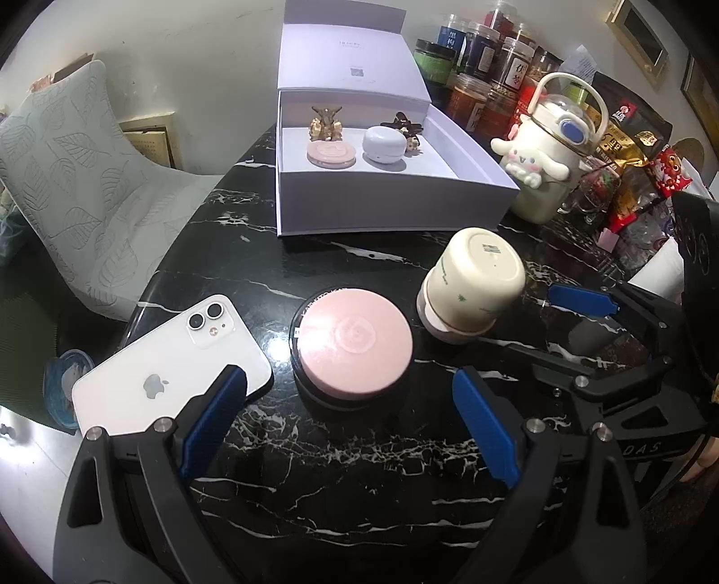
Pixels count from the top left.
Query: Does pixel [261, 310] sit beyond the 12 cm mark from the camera?
(a) No
(b) Yes
Result: b
Query: Need the closer of pixel [196, 99] and pixel [171, 288] to the camera.
(a) pixel [196, 99]
(b) pixel [171, 288]
Result: b
Query: Tell me the distance from the camera to pixel [489, 165].
(a) 25.6 cm
(b) 16.9 cm
(c) 38.7 cm
(d) 11.2 cm
Result: a
